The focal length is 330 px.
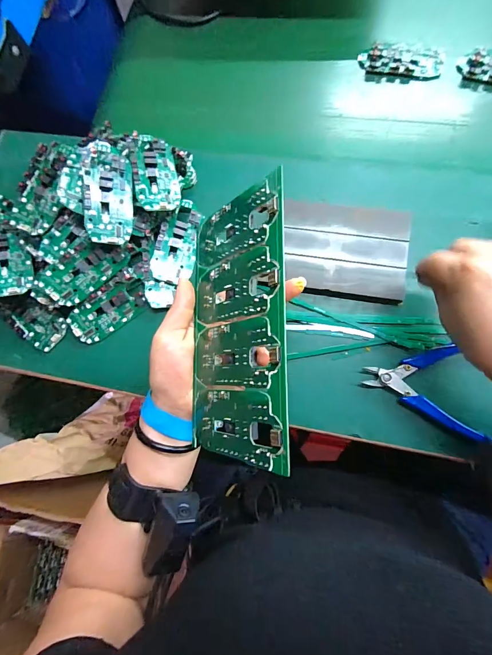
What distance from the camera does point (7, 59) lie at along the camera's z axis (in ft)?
1.400

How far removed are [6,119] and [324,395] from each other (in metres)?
0.576

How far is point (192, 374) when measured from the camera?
274mm

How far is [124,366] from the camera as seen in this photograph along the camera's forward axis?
14.49 inches

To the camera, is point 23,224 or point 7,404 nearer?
point 23,224

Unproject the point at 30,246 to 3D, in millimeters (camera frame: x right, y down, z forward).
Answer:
(-236, -89, 361)

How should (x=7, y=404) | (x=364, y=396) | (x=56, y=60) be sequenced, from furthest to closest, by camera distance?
1. (x=7, y=404)
2. (x=56, y=60)
3. (x=364, y=396)

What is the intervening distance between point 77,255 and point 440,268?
0.336 metres

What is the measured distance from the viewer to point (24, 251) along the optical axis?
367 mm

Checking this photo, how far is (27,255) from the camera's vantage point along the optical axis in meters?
0.367

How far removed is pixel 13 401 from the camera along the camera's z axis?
2.259 feet

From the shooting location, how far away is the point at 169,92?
56.4 cm

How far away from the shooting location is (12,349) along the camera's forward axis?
37.3 cm

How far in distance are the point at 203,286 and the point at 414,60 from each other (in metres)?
0.397

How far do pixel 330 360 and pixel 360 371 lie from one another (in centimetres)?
3.0

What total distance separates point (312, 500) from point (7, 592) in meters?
0.726

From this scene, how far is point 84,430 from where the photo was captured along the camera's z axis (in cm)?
52.4

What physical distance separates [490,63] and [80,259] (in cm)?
52.5

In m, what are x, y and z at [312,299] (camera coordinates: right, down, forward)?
(0.070, -0.029, 0.349)

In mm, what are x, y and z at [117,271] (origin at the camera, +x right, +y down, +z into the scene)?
(-141, -62, 362)

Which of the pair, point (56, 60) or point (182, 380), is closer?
point (182, 380)

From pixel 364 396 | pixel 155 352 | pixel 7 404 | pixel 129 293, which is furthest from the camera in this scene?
pixel 7 404

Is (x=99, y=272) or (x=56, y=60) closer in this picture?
(x=99, y=272)
